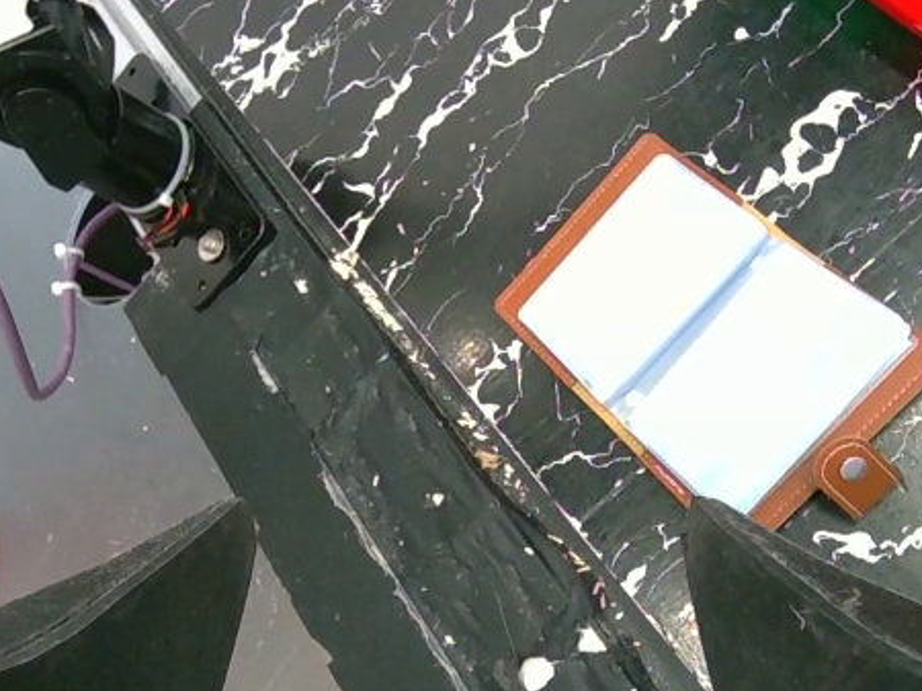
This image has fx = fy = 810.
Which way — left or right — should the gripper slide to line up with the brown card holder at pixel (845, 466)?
right
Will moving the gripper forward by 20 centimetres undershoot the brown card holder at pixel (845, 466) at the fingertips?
no
